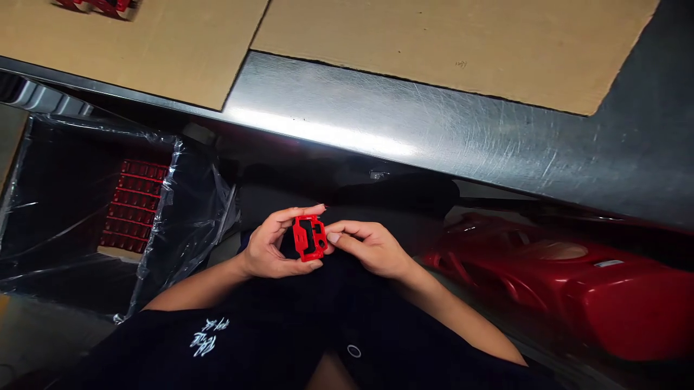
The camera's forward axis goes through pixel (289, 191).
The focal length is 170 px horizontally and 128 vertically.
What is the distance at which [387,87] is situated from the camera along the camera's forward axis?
0.208 meters

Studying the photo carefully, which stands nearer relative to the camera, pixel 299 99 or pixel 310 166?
pixel 299 99

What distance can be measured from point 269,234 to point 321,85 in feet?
0.824

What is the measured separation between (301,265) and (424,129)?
256mm

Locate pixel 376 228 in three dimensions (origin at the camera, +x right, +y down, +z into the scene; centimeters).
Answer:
(10.7, 6.1, 21.1)

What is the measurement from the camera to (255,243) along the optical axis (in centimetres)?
20.3

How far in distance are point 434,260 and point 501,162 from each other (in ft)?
3.139

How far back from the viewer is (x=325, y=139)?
21.7 cm

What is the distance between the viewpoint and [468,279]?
0.775 m

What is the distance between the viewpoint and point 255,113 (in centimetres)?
22.4

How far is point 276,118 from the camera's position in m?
0.222

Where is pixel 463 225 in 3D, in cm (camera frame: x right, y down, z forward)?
(89.6, 23.5, 88.3)

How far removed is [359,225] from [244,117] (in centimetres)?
23.9

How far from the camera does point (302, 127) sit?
0.218 meters

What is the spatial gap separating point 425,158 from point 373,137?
0.237 ft

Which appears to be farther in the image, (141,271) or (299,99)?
(141,271)

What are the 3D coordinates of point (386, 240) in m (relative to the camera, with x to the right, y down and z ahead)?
(0.113, 0.076, 0.201)

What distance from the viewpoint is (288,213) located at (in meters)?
0.195

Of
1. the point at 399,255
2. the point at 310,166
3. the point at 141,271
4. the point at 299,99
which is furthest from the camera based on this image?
the point at 310,166

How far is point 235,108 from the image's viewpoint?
22.6 cm

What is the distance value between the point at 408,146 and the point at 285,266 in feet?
0.783

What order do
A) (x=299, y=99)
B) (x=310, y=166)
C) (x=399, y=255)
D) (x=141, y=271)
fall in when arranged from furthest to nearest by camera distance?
(x=310, y=166)
(x=141, y=271)
(x=299, y=99)
(x=399, y=255)
